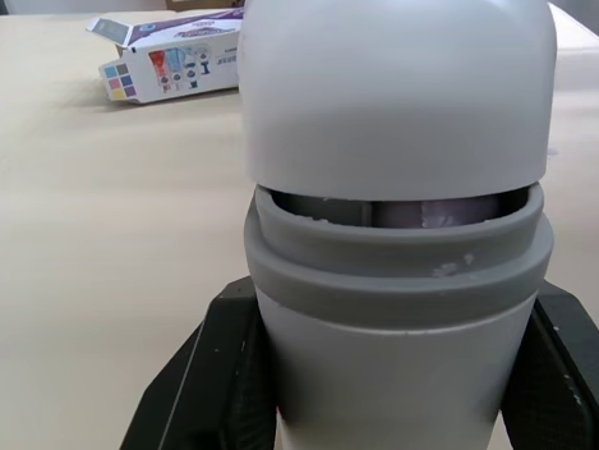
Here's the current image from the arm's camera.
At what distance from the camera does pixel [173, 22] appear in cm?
Roughly 35.1 centimetres.
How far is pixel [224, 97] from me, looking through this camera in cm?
Roughly 33.7 centimetres.
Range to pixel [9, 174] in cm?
Roughly 27.2 centimetres.
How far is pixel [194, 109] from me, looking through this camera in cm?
Roughly 32.5 centimetres.
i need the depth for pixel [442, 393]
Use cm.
Roughly 6.6 centimetres.
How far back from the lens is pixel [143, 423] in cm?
Roughly 6.1 centimetres.
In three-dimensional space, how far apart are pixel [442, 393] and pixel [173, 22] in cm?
Roughly 34.3 centimetres.
